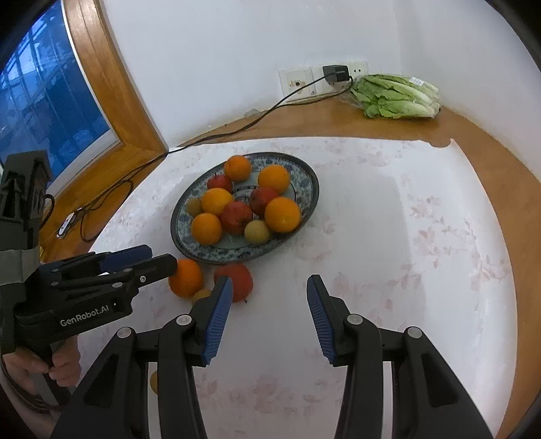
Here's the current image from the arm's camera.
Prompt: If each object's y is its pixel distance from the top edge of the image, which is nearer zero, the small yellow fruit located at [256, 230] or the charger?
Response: The charger

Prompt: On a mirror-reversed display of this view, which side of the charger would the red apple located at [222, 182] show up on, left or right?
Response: Right

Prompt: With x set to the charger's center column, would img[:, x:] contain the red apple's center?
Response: No

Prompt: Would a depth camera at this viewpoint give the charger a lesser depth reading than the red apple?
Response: No

